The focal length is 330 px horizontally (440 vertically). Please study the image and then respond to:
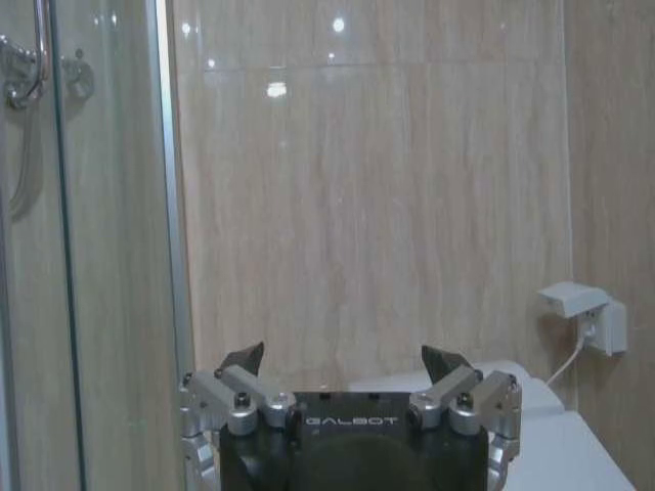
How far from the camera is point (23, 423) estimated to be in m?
0.394

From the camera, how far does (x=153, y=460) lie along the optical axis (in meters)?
0.720

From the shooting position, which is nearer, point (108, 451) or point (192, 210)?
point (108, 451)

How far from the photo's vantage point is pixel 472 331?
3.039ft

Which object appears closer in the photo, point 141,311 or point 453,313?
point 141,311

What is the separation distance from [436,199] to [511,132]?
26.7 centimetres

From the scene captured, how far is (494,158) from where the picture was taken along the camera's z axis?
0.936 meters

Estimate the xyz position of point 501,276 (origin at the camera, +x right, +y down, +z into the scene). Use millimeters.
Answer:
(493, 60, 942)

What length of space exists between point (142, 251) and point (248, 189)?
0.276 m

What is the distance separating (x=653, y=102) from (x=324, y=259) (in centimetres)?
79.4

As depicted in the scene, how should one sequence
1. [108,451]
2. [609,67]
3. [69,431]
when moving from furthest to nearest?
[609,67]
[108,451]
[69,431]

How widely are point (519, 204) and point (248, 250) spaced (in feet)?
2.534

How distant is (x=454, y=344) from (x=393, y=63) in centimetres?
60.1

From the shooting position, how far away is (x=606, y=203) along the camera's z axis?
84.6 cm

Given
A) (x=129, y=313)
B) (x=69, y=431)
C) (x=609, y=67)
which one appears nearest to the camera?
(x=69, y=431)

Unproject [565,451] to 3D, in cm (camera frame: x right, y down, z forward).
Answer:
(40.5, 26.2, 55.9)

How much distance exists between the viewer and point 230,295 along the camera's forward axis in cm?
86.2

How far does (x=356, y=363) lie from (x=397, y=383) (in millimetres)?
114

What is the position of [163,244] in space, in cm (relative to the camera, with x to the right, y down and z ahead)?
(-39.9, -0.7, 78.8)

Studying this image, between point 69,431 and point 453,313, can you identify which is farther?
point 453,313

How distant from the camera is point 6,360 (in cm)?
39.1

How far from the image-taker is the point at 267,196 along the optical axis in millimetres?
870

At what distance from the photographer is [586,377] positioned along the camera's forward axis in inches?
36.44
